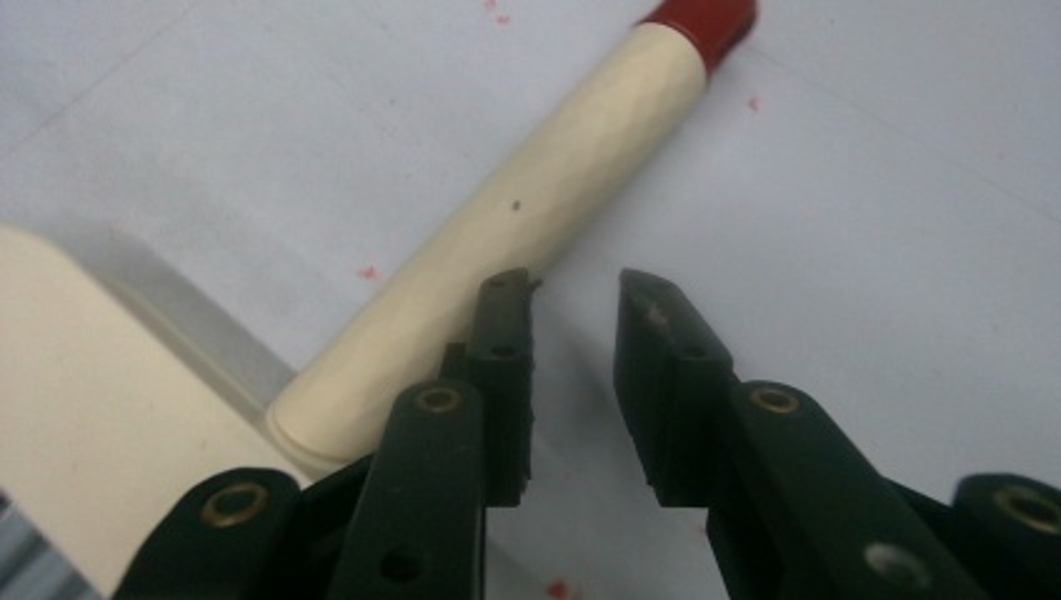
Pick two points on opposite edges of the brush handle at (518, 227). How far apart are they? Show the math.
True span ≈ 2.2 cm
Opposite edges: (479, 189), (551, 258)
Span in the image = √((551 − 479)² + (258 − 189)²) = 100 px
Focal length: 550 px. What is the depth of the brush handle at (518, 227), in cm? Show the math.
Depth = focal length × true span ÷ span in the image = 550 × 2.2 ÷ 100 = 12.1 cm
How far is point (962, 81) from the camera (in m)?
0.16
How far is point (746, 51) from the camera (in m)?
0.15
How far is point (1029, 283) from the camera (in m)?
0.14
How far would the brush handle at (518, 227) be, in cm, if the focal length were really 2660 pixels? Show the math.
Depth = focal length × true span ÷ span in the image = 2660 × 2.2 ÷ 100 = 58.5 cm
